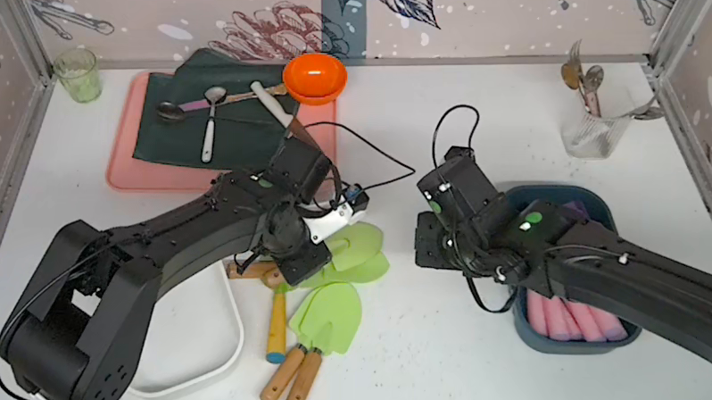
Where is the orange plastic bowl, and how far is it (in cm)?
(311, 77), 117.1 cm
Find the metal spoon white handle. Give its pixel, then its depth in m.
(214, 95), 1.171 m
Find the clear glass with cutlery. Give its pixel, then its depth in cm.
(587, 133), 104.2 cm
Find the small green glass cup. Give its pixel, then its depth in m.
(79, 67), 1.179 m
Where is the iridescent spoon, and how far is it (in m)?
(169, 110), 1.144 m
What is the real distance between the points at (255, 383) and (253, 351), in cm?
4.4
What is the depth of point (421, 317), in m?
0.92
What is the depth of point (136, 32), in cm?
123.7
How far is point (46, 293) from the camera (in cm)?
48.1
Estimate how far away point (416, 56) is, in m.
1.26
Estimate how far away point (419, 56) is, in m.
1.26
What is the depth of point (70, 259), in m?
0.50
